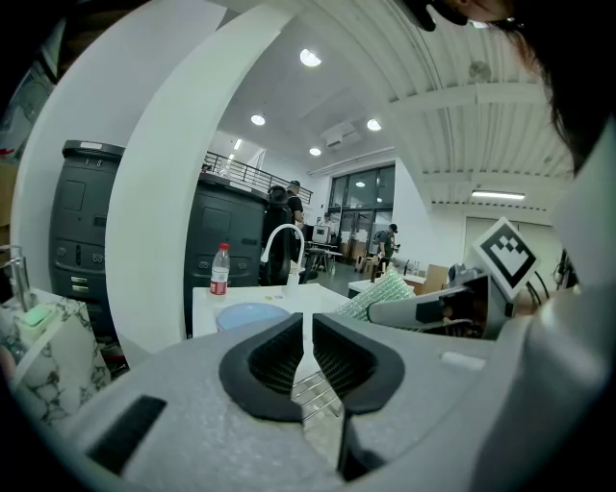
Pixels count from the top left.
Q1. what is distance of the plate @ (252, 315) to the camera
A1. 0.49m, roughly.

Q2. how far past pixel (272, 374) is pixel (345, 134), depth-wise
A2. About 4.69m further away.

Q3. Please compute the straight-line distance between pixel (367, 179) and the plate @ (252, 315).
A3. My estimate is 6.88m.

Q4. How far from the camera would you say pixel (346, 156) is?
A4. The depth is 5.93m.

